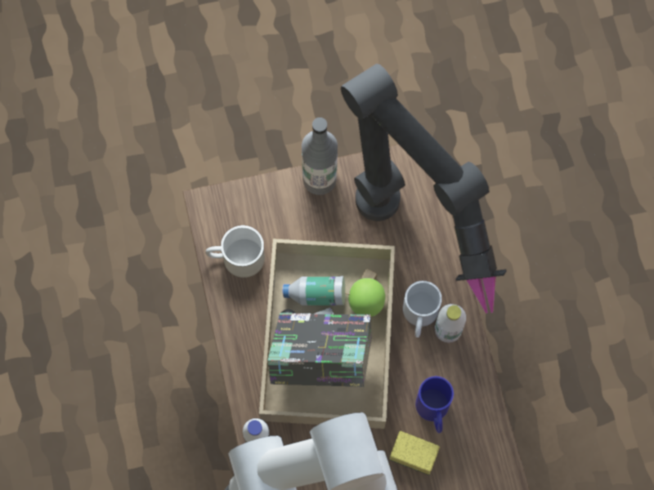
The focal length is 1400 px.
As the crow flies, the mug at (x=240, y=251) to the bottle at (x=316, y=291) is 0.21 metres.
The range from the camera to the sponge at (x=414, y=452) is 2.87 metres.
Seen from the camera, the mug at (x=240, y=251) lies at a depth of 3.05 metres.
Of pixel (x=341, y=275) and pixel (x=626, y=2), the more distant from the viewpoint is pixel (x=626, y=2).
